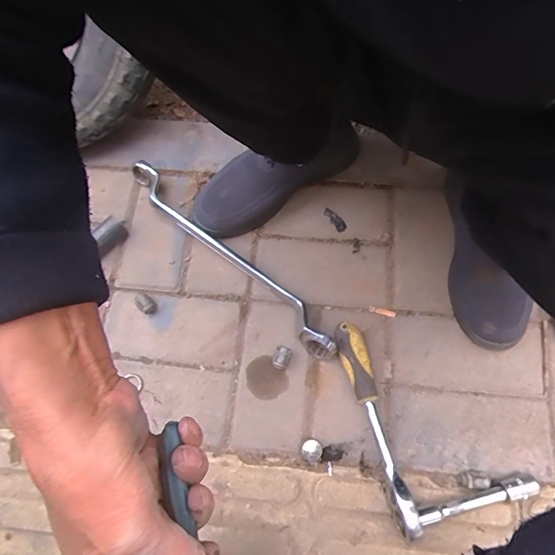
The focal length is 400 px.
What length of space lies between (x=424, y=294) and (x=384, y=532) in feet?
0.980

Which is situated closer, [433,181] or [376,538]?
[376,538]

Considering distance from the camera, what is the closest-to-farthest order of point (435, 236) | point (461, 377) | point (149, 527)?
point (149, 527), point (461, 377), point (435, 236)

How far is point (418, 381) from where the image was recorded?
52.4cm

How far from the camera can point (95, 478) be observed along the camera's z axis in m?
0.176

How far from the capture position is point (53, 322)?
0.198 meters

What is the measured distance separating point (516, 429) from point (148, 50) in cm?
56.4

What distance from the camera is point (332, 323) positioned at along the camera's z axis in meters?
0.559

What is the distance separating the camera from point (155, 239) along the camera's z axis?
2.014 ft

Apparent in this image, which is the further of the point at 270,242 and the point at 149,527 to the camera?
the point at 270,242

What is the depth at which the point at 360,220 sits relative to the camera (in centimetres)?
60.4

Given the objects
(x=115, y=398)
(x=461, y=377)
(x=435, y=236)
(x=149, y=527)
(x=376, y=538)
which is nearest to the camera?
(x=149, y=527)

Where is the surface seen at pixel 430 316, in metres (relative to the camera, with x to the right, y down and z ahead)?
(0.209, 0.053, 0.552)

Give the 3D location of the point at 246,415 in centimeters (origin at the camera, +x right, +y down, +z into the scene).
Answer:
(-4.0, 17.7, 51.9)

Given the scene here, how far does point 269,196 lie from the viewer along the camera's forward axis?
1.871 ft

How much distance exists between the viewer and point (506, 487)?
459 mm

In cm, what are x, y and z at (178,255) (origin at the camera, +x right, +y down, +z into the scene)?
(-14.7, -3.3, 59.6)

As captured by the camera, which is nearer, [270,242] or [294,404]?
[294,404]

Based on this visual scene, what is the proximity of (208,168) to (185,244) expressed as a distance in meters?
0.134

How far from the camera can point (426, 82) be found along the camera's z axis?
30.5 cm

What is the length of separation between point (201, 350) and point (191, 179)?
26.8 centimetres

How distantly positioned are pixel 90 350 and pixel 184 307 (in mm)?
362

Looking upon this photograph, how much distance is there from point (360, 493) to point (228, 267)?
13.35 inches
